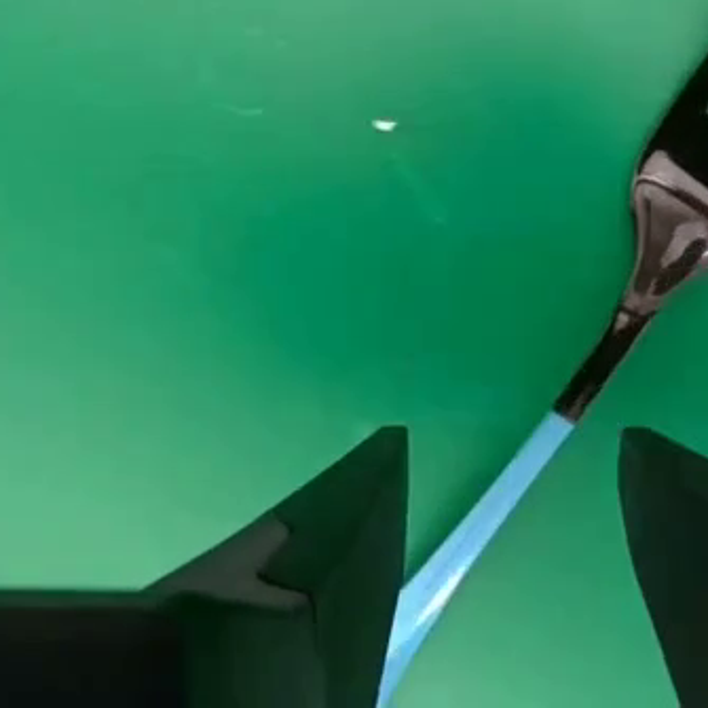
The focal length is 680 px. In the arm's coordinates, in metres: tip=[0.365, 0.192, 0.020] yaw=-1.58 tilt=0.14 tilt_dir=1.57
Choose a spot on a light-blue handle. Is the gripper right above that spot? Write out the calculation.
Light-blue handle: at (480, 529)
Where the gripper would land: (523, 395)
Offset right in the picture: about -0.007 m
Offset up in the picture: about -0.027 m
Picture right, in the arm's axes = (cos(yaw), sin(yaw)) = (cos(-1.58), sin(-1.58)) = (-0.009, -1.000)
Picture up, in the arm's axes = (-sin(yaw), cos(yaw)) = (1.000, -0.009)
Move = offset right * picture right + offset up * picture up = -0.007 * (-0.009, -1.000) + (-0.027) * (1.000, -0.009) = (-0.027, 0.007) m
Goal = tip + move = (0.365, 0.192) + (-0.027, 0.007) = (0.338, 0.199) m
Length of the move = sqrt((-0.027)^2 + 0.007^2) = 0.028 m
Lined up (within 0.02 m)? 0.028 >= 0.02, so no
